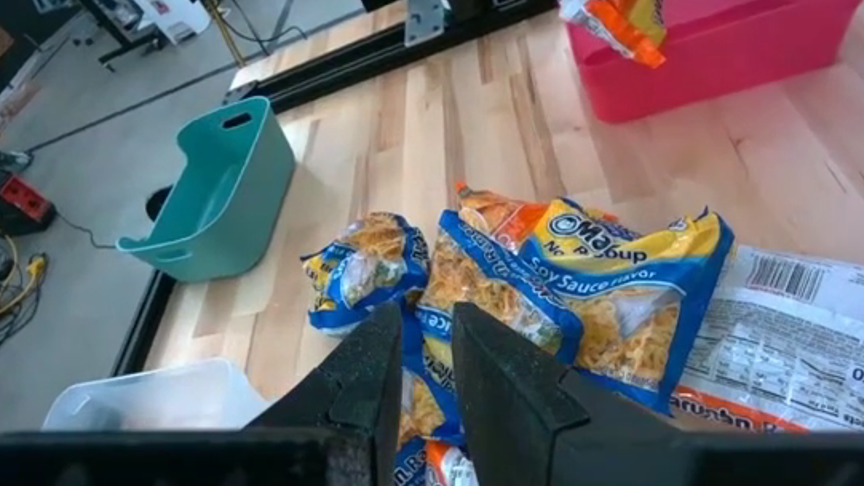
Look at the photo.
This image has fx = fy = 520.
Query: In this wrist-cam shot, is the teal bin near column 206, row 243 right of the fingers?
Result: No.
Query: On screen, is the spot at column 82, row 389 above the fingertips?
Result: No.
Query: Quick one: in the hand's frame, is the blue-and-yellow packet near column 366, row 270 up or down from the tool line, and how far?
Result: It's 3.6 inches down.
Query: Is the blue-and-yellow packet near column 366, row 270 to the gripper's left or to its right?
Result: Left.
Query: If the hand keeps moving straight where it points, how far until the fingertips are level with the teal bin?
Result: About 13.7 inches.
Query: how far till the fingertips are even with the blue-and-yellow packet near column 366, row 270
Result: I'd say 9.1 inches.
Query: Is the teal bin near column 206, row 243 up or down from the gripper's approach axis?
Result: It's down in the gripper's frame.
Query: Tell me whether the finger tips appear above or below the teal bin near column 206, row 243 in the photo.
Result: In the photo, the finger tips are below the teal bin near column 206, row 243.
